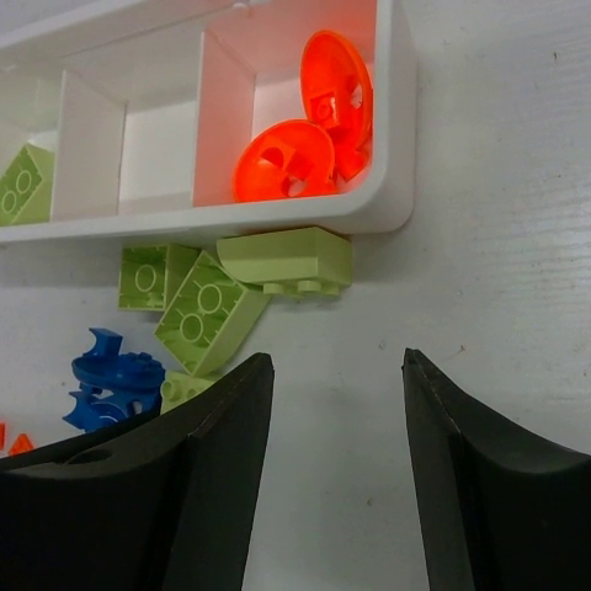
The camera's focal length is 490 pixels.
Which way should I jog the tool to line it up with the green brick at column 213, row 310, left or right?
left
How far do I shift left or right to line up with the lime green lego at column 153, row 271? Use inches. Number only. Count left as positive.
3.5
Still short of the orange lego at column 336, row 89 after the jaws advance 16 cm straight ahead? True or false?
false
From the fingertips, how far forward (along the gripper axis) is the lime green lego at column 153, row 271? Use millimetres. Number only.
78
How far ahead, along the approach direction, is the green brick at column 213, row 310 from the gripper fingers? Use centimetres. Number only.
5.4
